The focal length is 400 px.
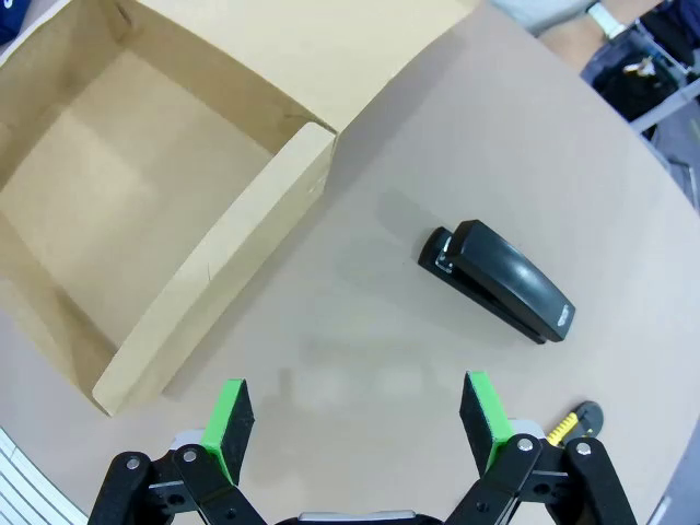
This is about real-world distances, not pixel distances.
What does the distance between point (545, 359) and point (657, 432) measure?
0.612 ft

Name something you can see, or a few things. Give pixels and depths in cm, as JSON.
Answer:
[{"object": "black stapler", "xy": [503, 281], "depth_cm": 23.6}]

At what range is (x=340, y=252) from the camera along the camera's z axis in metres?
0.271

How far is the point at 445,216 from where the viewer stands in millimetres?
287

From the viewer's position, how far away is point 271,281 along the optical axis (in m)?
0.261

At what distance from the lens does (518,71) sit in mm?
324

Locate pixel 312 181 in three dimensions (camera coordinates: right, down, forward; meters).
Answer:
(-0.022, -0.051, 0.222)

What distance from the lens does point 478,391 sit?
0.388 ft

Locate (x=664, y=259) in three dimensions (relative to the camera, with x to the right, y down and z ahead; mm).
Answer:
(327, -11, 322)

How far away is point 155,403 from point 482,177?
0.293 meters

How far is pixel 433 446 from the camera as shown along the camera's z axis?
259mm

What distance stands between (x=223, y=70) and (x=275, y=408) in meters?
0.217

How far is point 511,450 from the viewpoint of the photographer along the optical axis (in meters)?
0.088

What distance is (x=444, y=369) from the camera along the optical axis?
0.883 ft

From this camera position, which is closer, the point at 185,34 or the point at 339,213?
the point at 185,34

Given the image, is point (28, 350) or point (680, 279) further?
point (680, 279)

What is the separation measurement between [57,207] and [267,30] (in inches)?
7.99

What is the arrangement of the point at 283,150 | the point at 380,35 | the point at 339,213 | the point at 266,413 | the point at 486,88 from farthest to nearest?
1. the point at 486,88
2. the point at 339,213
3. the point at 266,413
4. the point at 380,35
5. the point at 283,150
